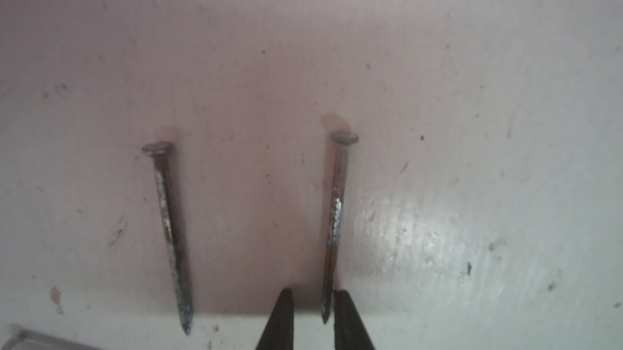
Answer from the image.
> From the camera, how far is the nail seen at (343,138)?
Approx. 0.081 m
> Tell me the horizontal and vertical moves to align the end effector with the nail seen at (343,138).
0.010 m to the right / 0.056 m up
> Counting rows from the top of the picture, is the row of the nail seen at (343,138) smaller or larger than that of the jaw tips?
Smaller
